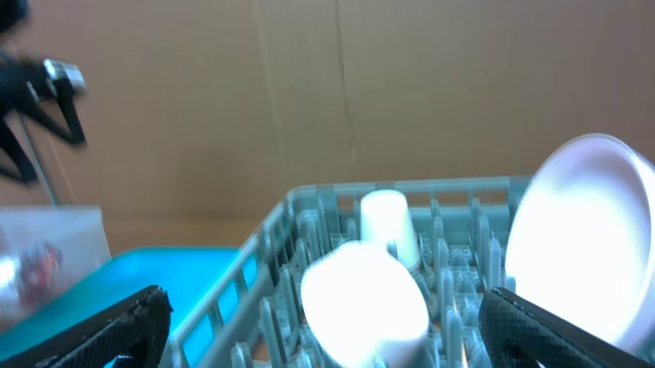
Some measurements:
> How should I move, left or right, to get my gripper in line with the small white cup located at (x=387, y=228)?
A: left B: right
B
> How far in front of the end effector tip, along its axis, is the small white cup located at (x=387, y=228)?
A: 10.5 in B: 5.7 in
A
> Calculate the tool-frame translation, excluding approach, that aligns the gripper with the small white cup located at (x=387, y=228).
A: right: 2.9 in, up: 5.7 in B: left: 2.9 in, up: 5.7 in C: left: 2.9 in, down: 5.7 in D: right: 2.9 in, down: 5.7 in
D
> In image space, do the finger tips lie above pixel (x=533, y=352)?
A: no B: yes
B
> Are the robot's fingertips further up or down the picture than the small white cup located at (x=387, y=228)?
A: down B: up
A
